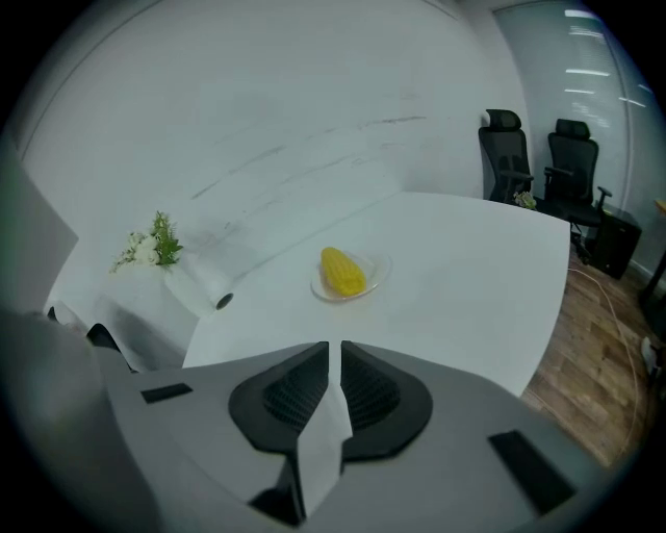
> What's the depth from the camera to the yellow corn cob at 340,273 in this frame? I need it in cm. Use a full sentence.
In this image, the depth of the yellow corn cob at 340,273 is roughly 26.0 cm.
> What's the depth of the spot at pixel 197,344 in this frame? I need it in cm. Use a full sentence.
In this image, the depth of the spot at pixel 197,344 is roughly 31.4 cm.
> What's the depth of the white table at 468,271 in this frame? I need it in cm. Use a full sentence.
In this image, the depth of the white table at 468,271 is roughly 20.7 cm.
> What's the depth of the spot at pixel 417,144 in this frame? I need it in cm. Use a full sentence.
In this image, the depth of the spot at pixel 417,144 is roughly 58.5 cm.
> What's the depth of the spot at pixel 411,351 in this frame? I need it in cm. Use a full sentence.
In this image, the depth of the spot at pixel 411,351 is roughly 15.9 cm.
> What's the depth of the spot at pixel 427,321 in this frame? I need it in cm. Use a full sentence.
In this image, the depth of the spot at pixel 427,321 is roughly 18.1 cm.
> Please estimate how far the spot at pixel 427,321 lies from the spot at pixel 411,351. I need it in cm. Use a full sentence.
The distance from the spot at pixel 427,321 to the spot at pixel 411,351 is 4.6 cm.
